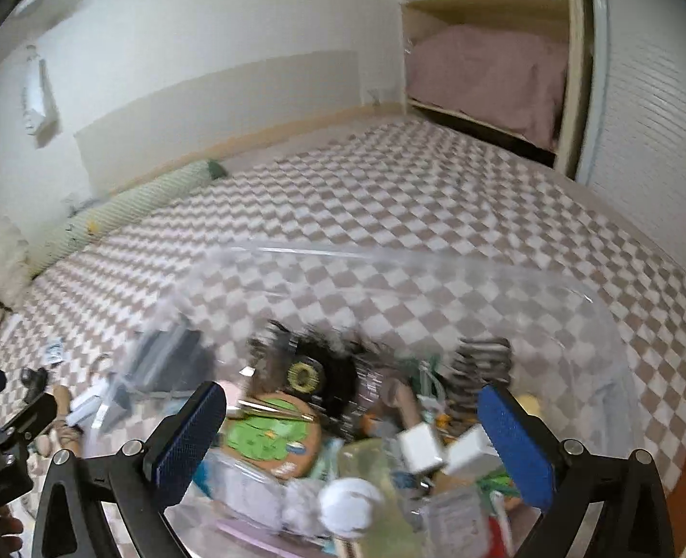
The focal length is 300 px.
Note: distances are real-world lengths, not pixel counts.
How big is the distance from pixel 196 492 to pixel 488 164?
3.370ft

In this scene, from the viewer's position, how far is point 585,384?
0.949ft

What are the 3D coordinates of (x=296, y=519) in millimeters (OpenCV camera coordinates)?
(-38, 181, 170)

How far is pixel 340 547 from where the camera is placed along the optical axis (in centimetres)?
16.5

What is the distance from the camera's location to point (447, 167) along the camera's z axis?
0.792 meters

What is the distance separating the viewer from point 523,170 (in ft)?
2.390

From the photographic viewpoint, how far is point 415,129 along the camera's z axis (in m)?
1.063

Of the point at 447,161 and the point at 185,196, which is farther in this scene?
the point at 185,196

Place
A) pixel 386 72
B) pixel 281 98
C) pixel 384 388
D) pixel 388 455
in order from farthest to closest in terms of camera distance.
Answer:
pixel 386 72 → pixel 281 98 → pixel 384 388 → pixel 388 455

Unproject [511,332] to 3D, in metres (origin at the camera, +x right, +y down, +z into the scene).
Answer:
(0.251, 0.077, 0.387)

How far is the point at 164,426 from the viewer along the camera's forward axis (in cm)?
7.2

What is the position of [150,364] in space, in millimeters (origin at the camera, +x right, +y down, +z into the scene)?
(-175, 74, 221)

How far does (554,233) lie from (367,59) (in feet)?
3.386

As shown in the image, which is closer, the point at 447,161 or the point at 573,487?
the point at 573,487

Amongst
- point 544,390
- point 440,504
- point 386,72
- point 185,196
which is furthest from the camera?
point 386,72

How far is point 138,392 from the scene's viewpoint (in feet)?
0.652

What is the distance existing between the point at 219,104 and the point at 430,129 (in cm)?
81.8

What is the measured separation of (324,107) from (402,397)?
1189 millimetres

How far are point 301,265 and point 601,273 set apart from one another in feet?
1.996

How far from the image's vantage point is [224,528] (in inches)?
6.50

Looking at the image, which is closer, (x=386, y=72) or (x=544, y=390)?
(x=544, y=390)

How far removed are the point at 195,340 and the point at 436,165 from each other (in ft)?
2.597

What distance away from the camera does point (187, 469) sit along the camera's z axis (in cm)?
6.9
